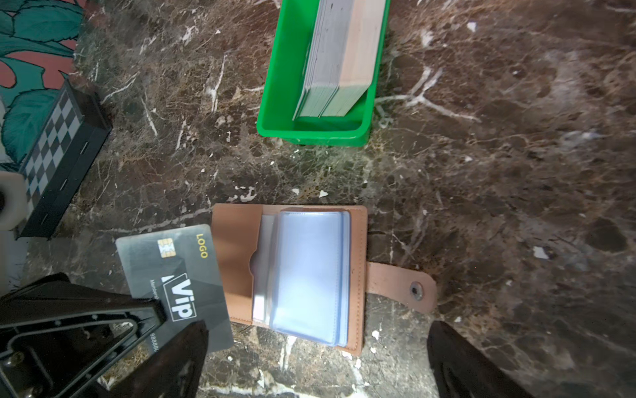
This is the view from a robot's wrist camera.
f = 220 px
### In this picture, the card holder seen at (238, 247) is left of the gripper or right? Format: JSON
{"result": "left"}

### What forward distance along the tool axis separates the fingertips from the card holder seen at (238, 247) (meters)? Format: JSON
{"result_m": 0.116}

